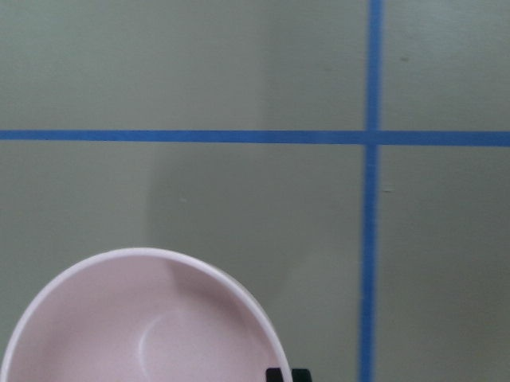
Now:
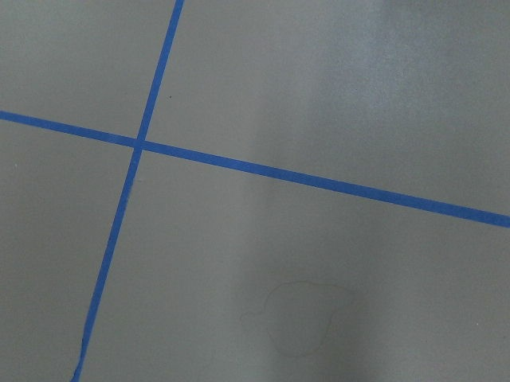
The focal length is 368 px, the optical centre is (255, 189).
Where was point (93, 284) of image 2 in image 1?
[346, 354]
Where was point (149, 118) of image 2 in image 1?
[379, 98]
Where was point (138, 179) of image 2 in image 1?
[383, 189]
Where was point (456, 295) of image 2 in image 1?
out of view
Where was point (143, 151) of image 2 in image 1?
[380, 147]
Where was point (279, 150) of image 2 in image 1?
out of view
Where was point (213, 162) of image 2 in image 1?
out of view
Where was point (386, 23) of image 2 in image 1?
out of view
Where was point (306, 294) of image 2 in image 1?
out of view
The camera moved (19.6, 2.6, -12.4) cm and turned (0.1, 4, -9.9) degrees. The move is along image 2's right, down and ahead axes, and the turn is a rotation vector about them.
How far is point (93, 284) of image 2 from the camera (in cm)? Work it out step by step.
In image 1: (346, 354)
Lens distortion: small
Without the rotation = (346, 354) rotated by (-0.1, -4, 9.9) degrees = (290, 364)
Disparity in x = 290 - 93 = 197 px
Pixels from centre = 290 - 255 = 35 px
Depth = (focal length · move right - pixels from centre · move ahead) / disparity = (368 · 19.6 - 35 · (-12.4)) / 197 = (7212.8 - (-434)) / 197 = 7646.8 / 197 = 38.8 cm
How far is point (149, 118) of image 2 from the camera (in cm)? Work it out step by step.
In image 1: (379, 98)
Lens distortion: small
Without the rotation = (379, 98) rotated by (-0.1, -4, 9.9) degrees = (364, 121)
Disparity in x = 364 - 149 = 215 px
Pixels from centre = 364 - 255 = 109 px
Depth = (focal length · move right - pixels from centre · move ahead) / disparity = (368 · 19.6 - 109 · (-12.4)) / 215 = (7212.8 - (-1351.6)) / 215 = 8564.4 / 215 = 39.8 cm
